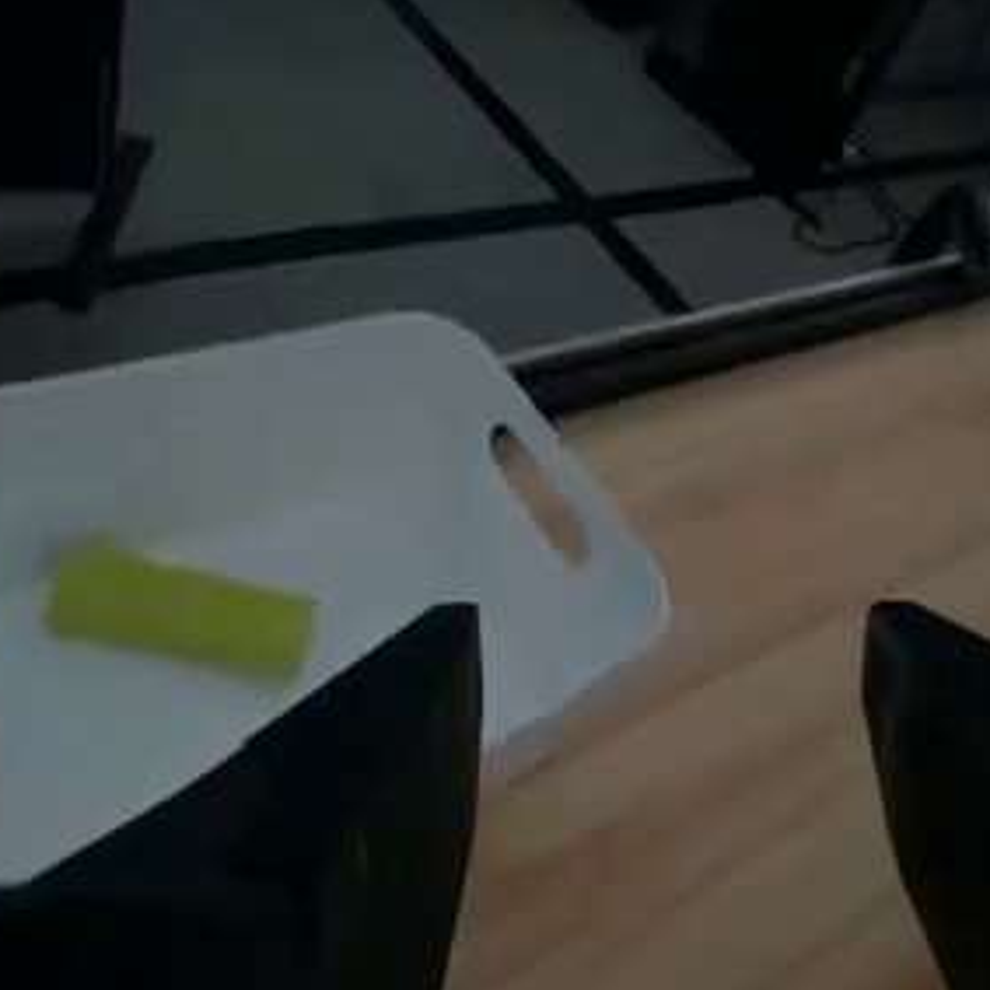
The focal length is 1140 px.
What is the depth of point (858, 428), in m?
0.565
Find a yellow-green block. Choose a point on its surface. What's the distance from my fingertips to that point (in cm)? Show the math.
Where the fingertips would meet: pixel (677, 660), depth ≈ 11.0 cm
Yellow-green block: pixel (131, 603), depth ≈ 35.1 cm
Forward = object depth − fingertip depth = 35.1 − 11.0 = 24.1 cm
Right of the fingertips ≈ -14.7 cm
Down from the fingertips ≈ 2.5 cm
Total distance = √(forward² + right² + down²) = √(24.1² + (-14.7)² + 2.5²) = 28.3 cm
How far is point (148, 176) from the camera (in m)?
1.933
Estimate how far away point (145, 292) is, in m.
1.741
